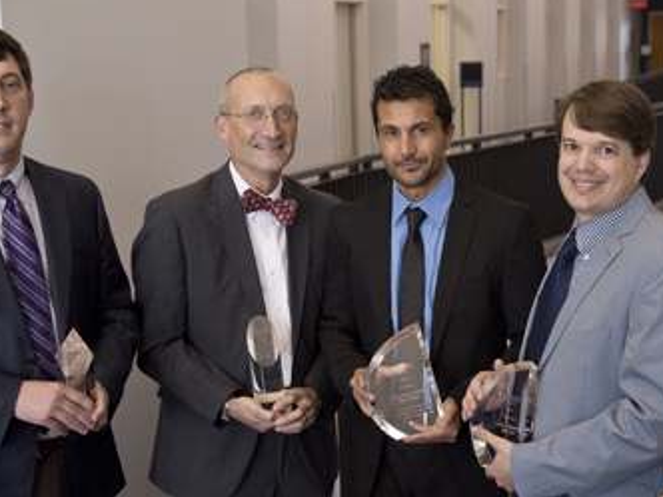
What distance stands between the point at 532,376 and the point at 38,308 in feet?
4.20

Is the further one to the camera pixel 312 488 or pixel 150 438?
pixel 150 438

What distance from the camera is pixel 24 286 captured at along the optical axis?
250cm

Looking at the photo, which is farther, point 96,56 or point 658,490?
point 96,56

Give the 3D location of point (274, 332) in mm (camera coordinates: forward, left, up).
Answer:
(2433, 143, -213)

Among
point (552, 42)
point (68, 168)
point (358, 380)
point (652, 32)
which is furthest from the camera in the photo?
point (652, 32)

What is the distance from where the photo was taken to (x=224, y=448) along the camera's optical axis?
2622mm

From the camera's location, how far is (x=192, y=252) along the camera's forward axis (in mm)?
2628

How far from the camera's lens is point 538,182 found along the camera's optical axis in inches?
363

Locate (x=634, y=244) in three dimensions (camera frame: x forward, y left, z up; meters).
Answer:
(1.99, -0.64, 0.01)

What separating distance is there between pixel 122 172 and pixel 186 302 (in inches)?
40.2

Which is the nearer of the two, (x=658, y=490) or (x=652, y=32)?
(x=658, y=490)

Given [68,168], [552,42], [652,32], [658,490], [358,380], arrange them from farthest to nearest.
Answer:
[652,32] → [552,42] → [68,168] → [358,380] → [658,490]

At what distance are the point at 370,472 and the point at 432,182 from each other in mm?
766

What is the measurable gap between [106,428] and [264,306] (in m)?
0.57

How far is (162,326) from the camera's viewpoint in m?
2.63

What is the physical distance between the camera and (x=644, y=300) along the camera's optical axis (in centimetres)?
193

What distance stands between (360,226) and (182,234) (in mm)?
488

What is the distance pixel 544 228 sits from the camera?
927 cm

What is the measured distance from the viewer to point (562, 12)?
16.9 metres

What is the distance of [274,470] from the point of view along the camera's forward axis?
2.66 meters

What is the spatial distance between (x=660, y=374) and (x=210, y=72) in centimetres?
250

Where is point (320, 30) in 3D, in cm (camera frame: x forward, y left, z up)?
(885, 10, 199)
